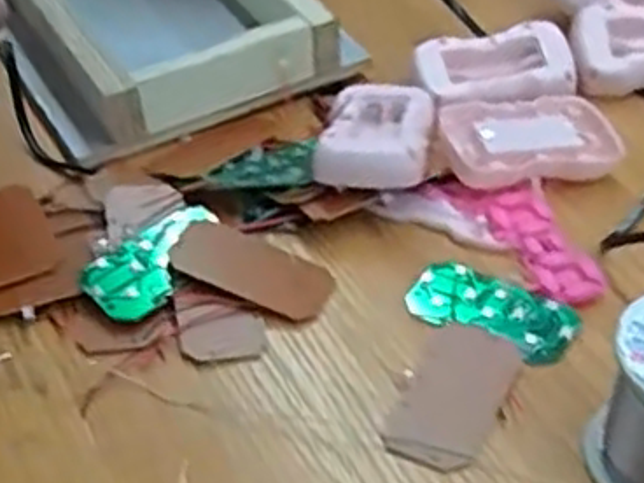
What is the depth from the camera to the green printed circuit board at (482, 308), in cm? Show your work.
Edges: (414, 280), (573, 342)
Actual size across the view ≈ 7.6 cm
Size in pixels = √((573 − 414)² + (342 − 280)²) = 171 px
Focal length ≈ 1020 px
Depth = focal length × actual size ÷ size in pixels = 1020 × 7.6 ÷ 171 = 45.3 cm
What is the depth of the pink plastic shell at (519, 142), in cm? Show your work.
Edges: (441, 148), (620, 136)
Actual size across the view ≈ 9.1 cm
Size in pixels = √((620 − 441)² + (148 − 136)²) = 179 px
Depth = focal length × actual size ÷ size in pixels = 1020 × 9.1 ÷ 179 = 51.9 cm
